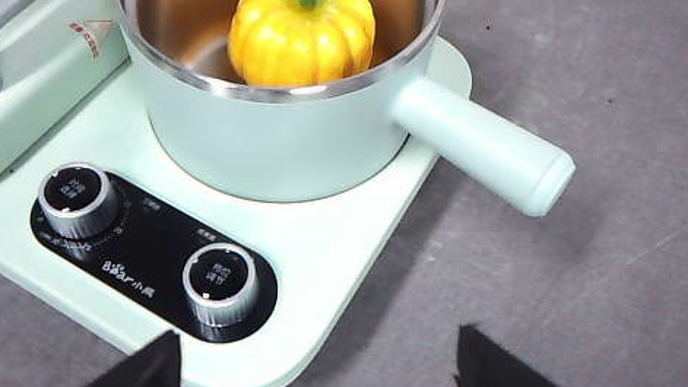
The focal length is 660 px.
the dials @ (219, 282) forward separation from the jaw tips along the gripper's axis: 154 mm
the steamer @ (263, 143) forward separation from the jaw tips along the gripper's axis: 182 mm
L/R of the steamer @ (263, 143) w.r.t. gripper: left
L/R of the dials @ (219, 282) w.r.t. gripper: left
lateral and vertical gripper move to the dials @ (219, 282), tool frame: left: 44 mm, down: 72 mm
